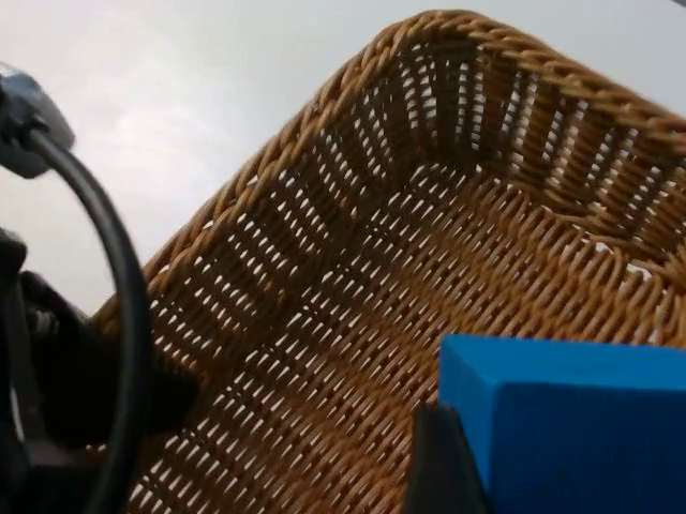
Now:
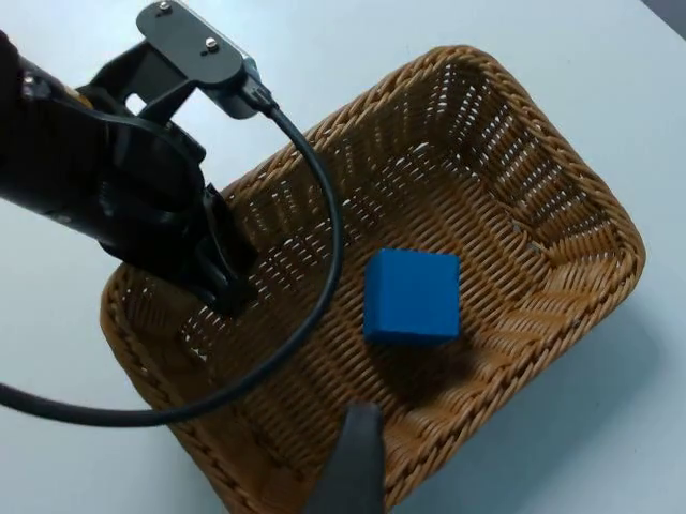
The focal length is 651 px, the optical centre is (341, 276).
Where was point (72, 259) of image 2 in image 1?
hidden
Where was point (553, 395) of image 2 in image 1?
hidden
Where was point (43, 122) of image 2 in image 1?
moved
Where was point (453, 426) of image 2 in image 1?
hidden
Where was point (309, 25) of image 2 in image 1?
[264, 57]
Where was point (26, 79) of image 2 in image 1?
moved
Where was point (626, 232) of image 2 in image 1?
out of view
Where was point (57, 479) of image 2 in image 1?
out of view
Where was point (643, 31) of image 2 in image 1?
out of view
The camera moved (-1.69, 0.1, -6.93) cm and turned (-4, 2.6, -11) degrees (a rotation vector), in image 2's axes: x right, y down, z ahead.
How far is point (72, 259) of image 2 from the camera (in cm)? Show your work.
In image 1: hidden, so can't triangulate
Estimated depth ≈ 47.0 cm
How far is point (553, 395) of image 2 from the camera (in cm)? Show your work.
In image 1: hidden, so can't triangulate
Estimated depth ≈ 44.6 cm
